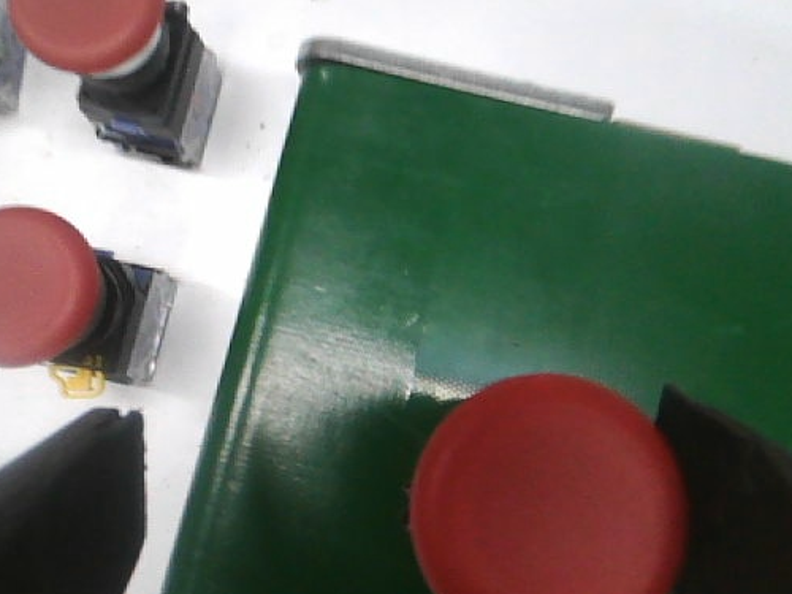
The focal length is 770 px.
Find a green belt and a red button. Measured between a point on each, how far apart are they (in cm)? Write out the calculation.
Green belt: pixel (525, 249), depth ≈ 18.9 cm
Red button: pixel (550, 514), depth ≈ 10.0 cm
Difference in the image plane ≈ 3.9 cm
Depth difference = 18.9 - 10.0 = 8.9 cm
Distance = √(difference in the image plane² + depth difference²) = √(3.9² + 8.9²) = 9.7 cm
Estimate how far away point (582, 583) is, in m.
0.10
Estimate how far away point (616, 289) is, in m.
0.19
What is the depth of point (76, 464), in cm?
8.5
